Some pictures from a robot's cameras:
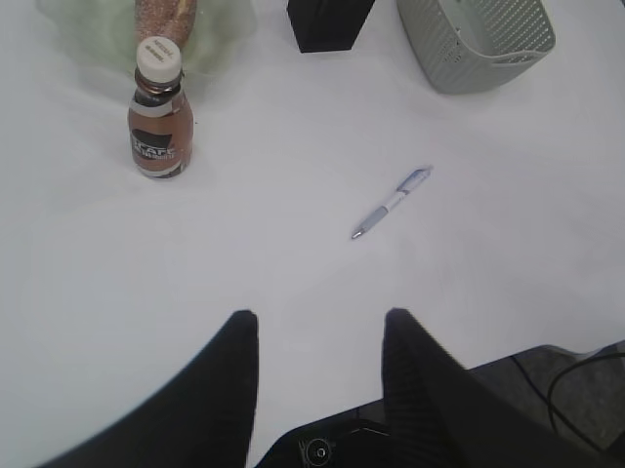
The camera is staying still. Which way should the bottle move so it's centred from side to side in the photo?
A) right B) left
A) right
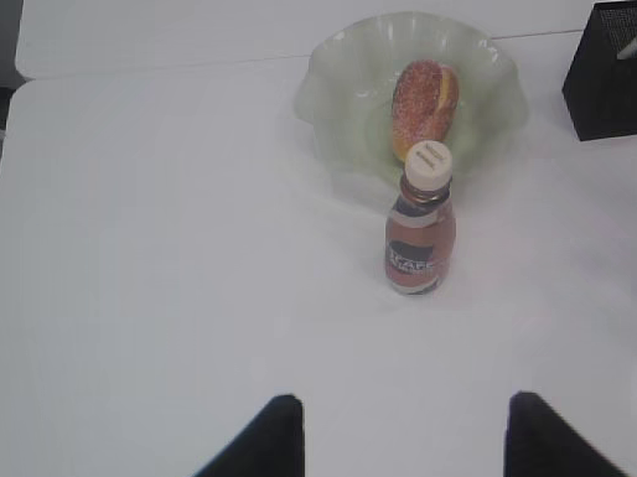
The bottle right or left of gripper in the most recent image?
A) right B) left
A) right
